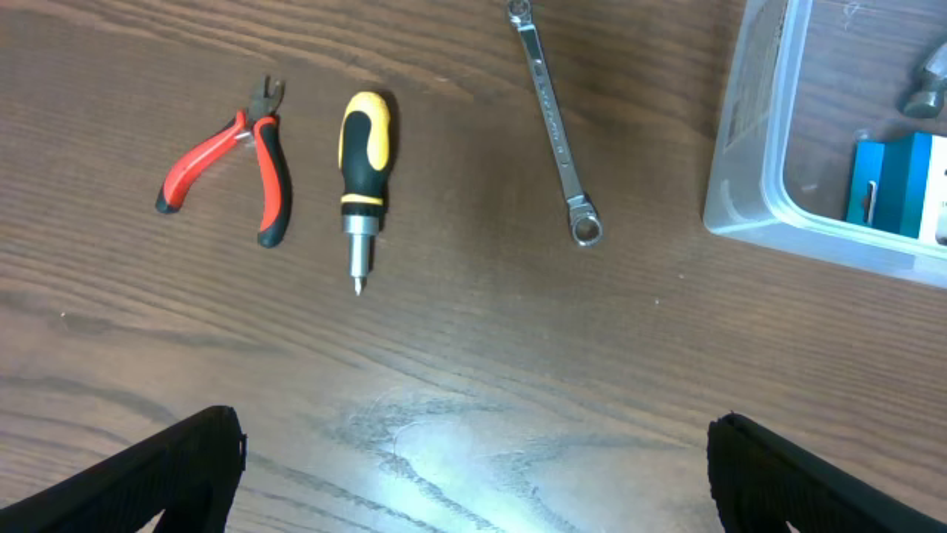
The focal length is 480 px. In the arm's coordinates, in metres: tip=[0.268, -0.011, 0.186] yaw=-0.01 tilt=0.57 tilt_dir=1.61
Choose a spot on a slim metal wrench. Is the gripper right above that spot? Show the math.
Slim metal wrench: at (586, 228)
Spot straight below the gripper: (484, 358)
Offset right in the picture ~ 0.061 m
Offset up in the picture ~ 0.080 m
Picture right, in the arm's axes = (cos(yaw), sin(yaw)) = (cos(-0.01), sin(-0.01)) = (1.000, -0.010)
Picture up, in the arm's axes = (-sin(yaw), cos(yaw)) = (0.010, 1.000)
Move = offset right * picture right + offset up * picture up = 0.061 * (1.000, -0.010) + 0.080 * (0.010, 1.000) = (0.062, 0.079) m
New position = tip + move = (0.268, -0.011) + (0.062, 0.079) = (0.330, 0.068) m
Length of the move = sqrt(0.062**2 + 0.079**2) = 0.100 m
Lined up (within 0.02 m)? 0.100 >= 0.02, so no
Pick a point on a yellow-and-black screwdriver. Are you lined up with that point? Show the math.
Yellow-and-black screwdriver: at (363, 139)
Spot straight below the gripper: (484, 358)
Offset right in the picture ~ -0.071 m
Offset up in the picture ~ 0.126 m
Picture right, in the arm's axes = (cos(yaw), sin(yaw)) = (cos(-0.01), sin(-0.01)) = (1.000, -0.010)
Picture up, in the arm's axes = (-sin(yaw), cos(yaw)) = (0.010, 1.000)
Move = offset right * picture right + offset up * picture up = -0.071 * (1.000, -0.010) + 0.126 * (0.010, 1.000) = (-0.070, 0.127) m
New position = tip + move = (0.268, -0.011) + (-0.070, 0.127) = (0.198, 0.116) m
Length of the move = sqrt((-0.070)**2 + 0.127**2) = 0.145 m
Lined up (within 0.02 m)? 0.145 >= 0.02, so no
